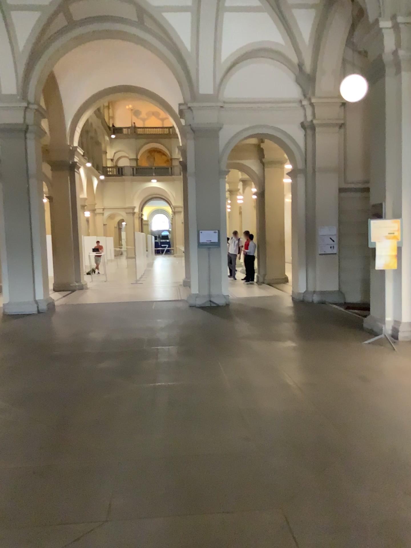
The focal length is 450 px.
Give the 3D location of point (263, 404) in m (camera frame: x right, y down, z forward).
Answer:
(0.56, 1.30, 4.32)

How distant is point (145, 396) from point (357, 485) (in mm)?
2348

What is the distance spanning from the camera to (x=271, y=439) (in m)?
3.58

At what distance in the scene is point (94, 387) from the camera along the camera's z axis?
488 cm

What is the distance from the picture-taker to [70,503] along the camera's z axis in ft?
9.13

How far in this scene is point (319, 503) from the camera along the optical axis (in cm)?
271

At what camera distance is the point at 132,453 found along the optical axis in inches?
134

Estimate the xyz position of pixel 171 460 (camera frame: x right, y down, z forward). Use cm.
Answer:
(-24, 139, 328)

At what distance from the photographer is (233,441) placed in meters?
3.57

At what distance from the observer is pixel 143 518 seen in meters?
2.61

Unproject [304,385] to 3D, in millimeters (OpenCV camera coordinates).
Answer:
(1054, 1244, 4809)

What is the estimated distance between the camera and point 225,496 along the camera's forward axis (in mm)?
2805

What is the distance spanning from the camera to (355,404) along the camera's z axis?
4.23 meters

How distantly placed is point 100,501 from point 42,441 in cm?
109
